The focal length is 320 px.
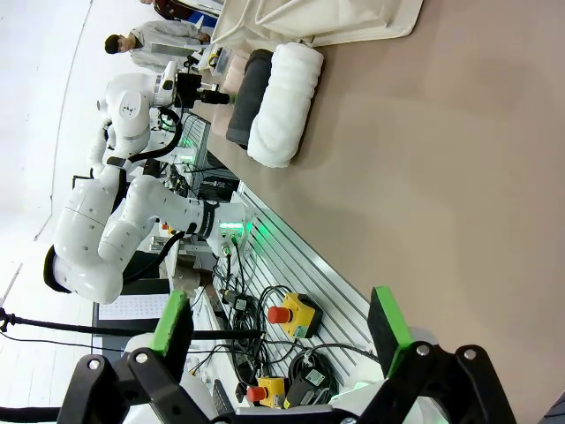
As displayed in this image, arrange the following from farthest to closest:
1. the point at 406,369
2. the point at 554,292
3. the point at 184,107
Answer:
the point at 184,107 → the point at 554,292 → the point at 406,369

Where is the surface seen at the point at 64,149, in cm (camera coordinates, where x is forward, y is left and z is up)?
(429.0, 359.4, 114.3)

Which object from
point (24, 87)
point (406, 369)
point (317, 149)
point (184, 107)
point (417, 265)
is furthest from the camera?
point (24, 87)

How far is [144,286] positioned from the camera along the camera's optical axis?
131.2 cm

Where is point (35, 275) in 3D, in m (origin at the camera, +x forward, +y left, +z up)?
(3.172, 3.160, -0.701)

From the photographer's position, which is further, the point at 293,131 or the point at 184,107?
the point at 184,107

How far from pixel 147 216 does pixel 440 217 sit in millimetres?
794

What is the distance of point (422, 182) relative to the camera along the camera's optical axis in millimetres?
316

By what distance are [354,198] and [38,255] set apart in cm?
469.4

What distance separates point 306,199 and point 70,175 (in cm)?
539.8

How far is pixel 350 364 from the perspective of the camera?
56.4 centimetres

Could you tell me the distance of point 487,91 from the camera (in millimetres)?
249

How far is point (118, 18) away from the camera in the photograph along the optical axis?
12.913 feet

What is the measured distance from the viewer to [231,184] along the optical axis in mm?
2288

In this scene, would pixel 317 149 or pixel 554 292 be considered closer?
pixel 554 292

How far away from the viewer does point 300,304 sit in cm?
66.7

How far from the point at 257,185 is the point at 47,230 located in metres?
5.019

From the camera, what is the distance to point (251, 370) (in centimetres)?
87.8

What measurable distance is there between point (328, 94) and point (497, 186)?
320mm

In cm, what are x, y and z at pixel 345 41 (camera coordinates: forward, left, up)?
(44.2, -9.5, 27.7)

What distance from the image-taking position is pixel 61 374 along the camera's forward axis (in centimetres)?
213.7

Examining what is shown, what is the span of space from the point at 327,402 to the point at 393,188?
1.439 feet

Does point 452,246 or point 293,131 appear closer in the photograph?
point 452,246
